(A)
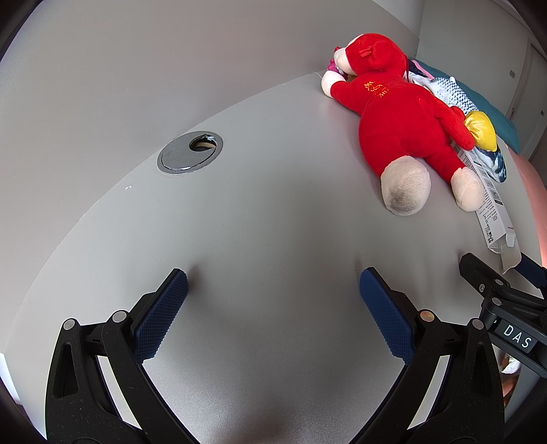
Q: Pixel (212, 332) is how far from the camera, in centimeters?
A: 9.7 cm.
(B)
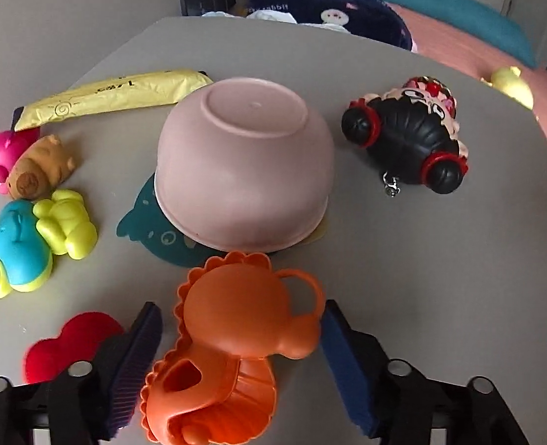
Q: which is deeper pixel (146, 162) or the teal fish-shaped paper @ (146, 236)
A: Pixel (146, 162).
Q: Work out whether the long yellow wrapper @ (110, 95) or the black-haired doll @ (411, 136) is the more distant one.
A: The long yellow wrapper.
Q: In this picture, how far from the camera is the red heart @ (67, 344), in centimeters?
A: 8.9 cm.
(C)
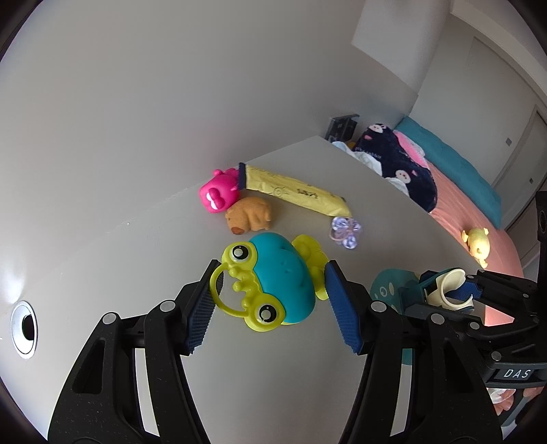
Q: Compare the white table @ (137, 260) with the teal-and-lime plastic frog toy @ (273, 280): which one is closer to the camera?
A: The teal-and-lime plastic frog toy.
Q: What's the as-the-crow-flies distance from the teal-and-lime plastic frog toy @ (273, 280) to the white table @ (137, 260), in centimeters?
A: 14.7 cm.
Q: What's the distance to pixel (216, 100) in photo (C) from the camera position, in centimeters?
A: 19.0 cm.
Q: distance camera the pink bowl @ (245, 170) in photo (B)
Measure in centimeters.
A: 10.7 cm.
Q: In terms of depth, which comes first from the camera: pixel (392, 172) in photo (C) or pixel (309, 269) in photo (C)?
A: Pixel (309, 269) in photo (C).
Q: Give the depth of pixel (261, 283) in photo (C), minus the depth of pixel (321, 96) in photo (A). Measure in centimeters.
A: -14.4 cm.
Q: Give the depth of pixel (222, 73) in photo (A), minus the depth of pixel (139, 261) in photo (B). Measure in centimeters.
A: 4.4 cm.
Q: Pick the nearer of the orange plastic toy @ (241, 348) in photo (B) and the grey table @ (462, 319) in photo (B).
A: The orange plastic toy.
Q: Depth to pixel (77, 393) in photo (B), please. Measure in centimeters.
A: 5.4 cm.
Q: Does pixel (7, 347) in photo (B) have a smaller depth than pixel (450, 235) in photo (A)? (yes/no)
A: Yes.
